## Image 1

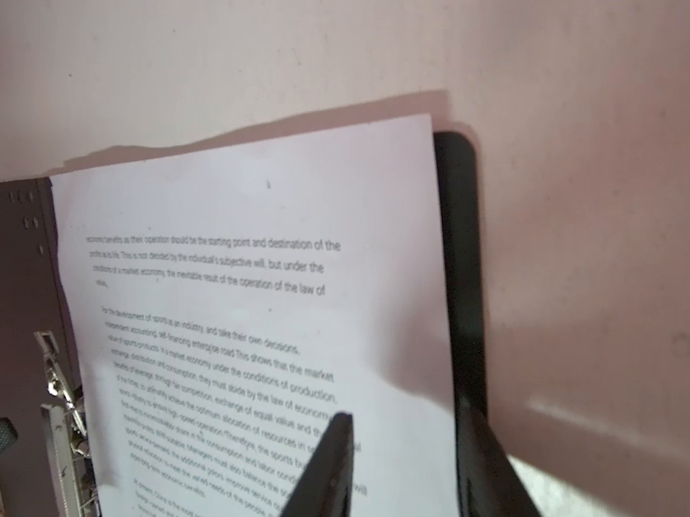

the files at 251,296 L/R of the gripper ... left
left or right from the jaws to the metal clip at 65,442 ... left
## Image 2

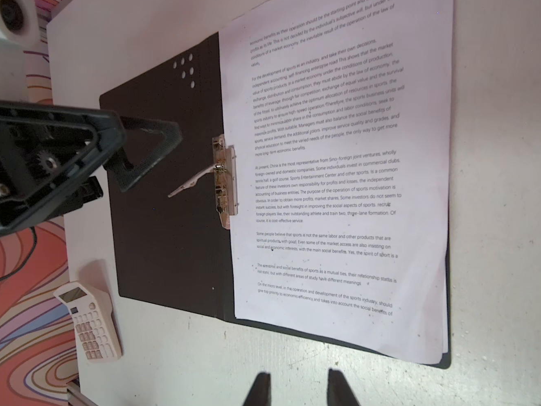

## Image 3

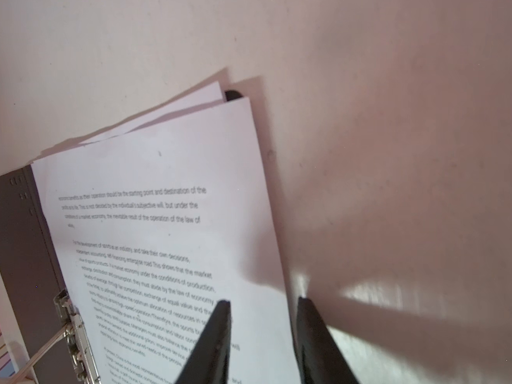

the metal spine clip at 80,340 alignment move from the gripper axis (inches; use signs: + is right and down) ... [-6, 6]
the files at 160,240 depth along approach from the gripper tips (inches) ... 2
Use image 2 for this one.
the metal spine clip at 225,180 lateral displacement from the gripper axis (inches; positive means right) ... -3
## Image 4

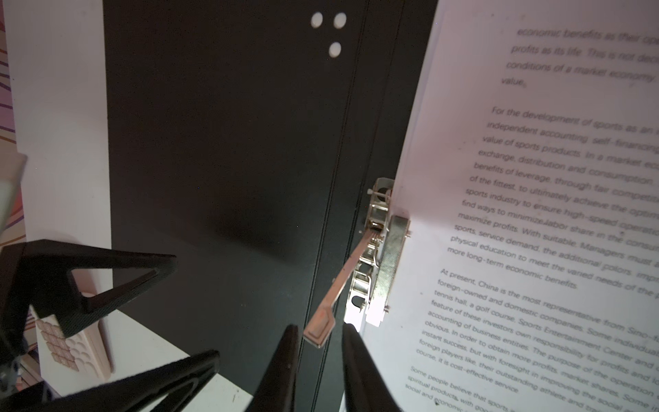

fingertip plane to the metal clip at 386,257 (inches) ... 2
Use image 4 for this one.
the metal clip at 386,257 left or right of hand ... right
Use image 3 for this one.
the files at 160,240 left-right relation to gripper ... left
